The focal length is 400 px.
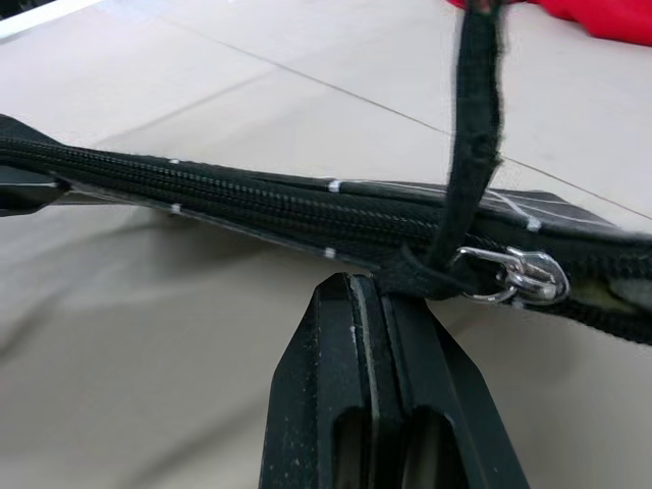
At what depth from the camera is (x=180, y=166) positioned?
10.4 centimetres

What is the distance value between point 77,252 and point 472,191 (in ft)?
0.65

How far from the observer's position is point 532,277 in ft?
0.23

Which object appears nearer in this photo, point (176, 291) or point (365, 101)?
point (176, 291)

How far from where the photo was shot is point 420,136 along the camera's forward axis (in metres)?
0.23

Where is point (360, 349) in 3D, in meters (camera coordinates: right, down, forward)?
(0.006, 0.017, 0.064)

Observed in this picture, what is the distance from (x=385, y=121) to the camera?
0.24 m

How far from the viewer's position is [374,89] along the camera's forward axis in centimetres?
27.2

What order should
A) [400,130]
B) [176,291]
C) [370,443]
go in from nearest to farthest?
[370,443]
[176,291]
[400,130]

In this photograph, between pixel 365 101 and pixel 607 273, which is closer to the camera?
pixel 607 273

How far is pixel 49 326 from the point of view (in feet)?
0.57

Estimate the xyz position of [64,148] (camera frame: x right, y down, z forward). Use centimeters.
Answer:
(-7.6, -2.8, 11.8)

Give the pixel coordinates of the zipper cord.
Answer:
(470, 133)

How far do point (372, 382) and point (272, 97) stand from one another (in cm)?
26.3

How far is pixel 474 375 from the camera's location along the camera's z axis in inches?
2.45

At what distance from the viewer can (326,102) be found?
270mm

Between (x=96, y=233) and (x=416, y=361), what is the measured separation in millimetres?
195
